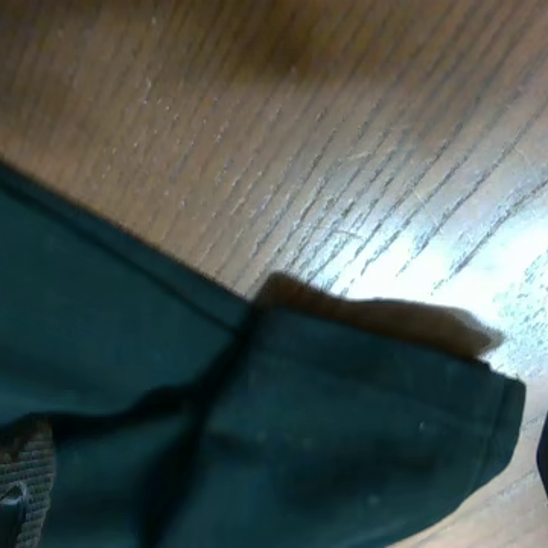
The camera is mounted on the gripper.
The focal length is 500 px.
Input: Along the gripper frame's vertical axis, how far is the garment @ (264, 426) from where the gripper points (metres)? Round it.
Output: Down by 0.05 m.
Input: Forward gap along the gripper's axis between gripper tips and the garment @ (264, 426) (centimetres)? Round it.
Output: About 6 cm.
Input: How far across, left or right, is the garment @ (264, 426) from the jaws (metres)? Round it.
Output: Left by 0.01 m.
